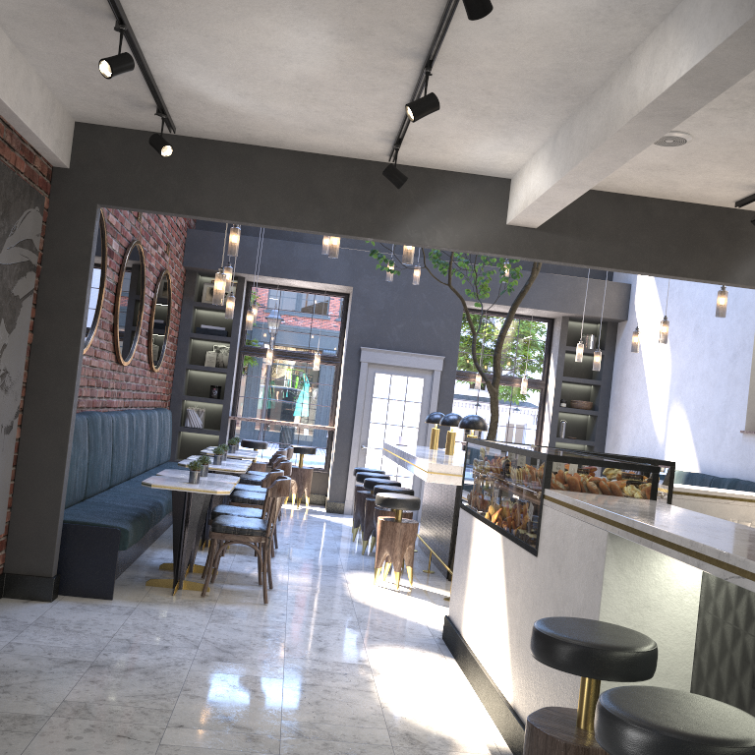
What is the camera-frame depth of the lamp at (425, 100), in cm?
392.8
